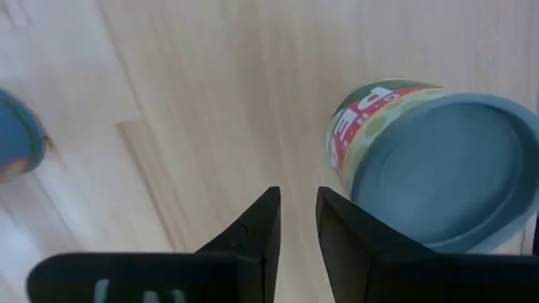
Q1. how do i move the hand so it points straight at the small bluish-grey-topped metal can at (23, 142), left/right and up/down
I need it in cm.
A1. left by 16.8 cm, up by 0.2 cm

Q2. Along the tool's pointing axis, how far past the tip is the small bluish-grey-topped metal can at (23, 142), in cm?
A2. about 6.8 cm

